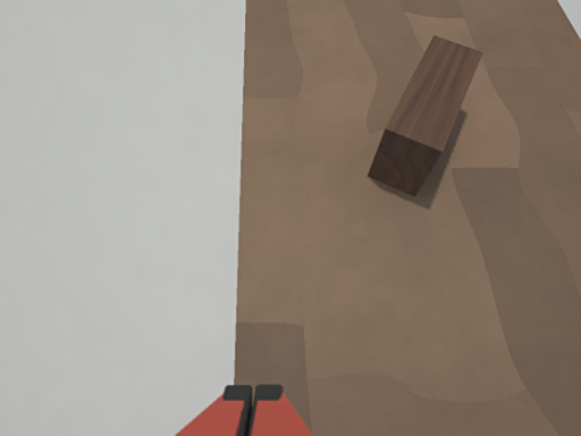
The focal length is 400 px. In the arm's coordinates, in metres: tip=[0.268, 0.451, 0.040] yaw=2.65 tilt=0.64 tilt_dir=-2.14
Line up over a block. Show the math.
Block: pixel (424, 116)
Going straight down, the gripper lands at: (257, 410)
Error right in the picture ≈ 0.068 m
Error up in the picture ≈ 0.110 m
Picture right, in the arm's axes = (cos(yaw), sin(yaw)) = (cos(2.65), sin(2.65)) = (-0.882, 0.472)
Picture up, in the arm's axes = (-sin(yaw), cos(yaw)) = (-0.472, -0.882)
Move = error right × picture right + error up × picture up = 0.068 × (-0.882, 0.472) + 0.110 × (-0.472, -0.882) = (-0.112, -0.065) m
New position = tip + move = (0.268, 0.451) + (-0.112, -0.065) = (0.156, 0.386) m
Distance to move = √((-0.112)² + (-0.065)²) = 0.129 m
Lined up already (within 0.02 m)? 0.129 ≥ 0.02, so no
